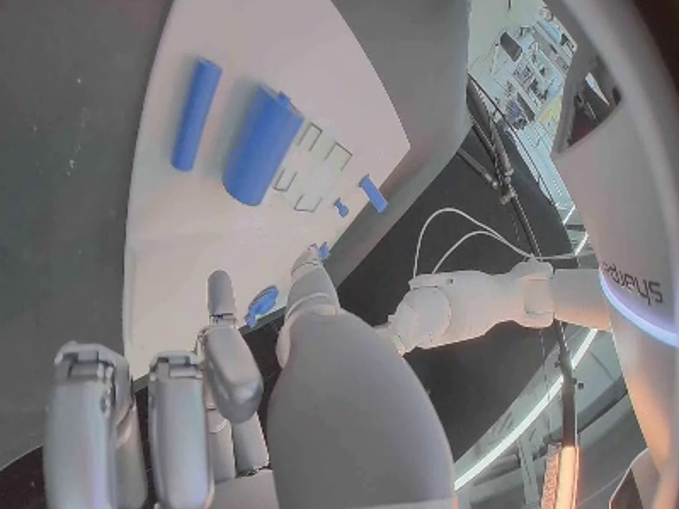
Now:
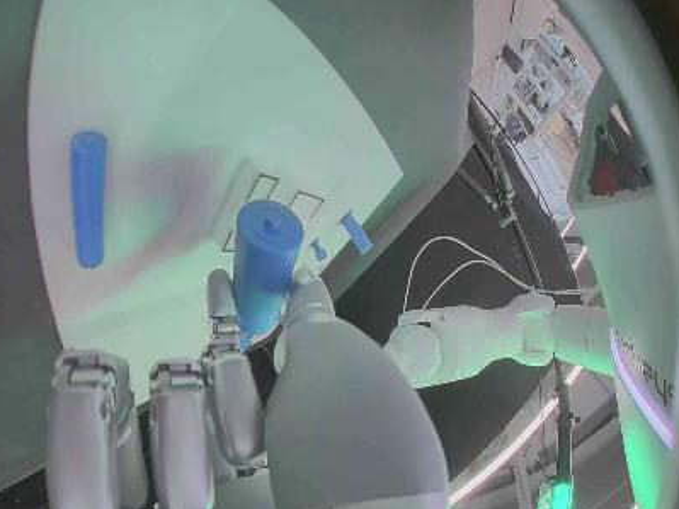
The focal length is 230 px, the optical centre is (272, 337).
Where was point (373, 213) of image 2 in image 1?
[387, 179]
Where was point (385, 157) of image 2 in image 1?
[396, 127]
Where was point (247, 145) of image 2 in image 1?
[302, 102]
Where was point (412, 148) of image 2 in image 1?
[419, 121]
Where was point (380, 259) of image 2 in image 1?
[389, 233]
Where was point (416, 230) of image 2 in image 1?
[422, 205]
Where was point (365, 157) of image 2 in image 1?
[381, 124]
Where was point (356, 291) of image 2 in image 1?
[367, 264]
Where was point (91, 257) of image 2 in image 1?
[193, 159]
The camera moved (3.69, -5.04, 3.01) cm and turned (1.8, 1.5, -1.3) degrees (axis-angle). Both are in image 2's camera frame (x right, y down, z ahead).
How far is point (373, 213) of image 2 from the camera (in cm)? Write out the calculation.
Match in image 1: (387, 179)
Lens distortion: too large to triangulate
Depth ~ 33.0 cm
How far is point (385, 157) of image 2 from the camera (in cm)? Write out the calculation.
Match in image 1: (396, 127)
Lens distortion: too large to triangulate
Depth ~ 21.1 cm
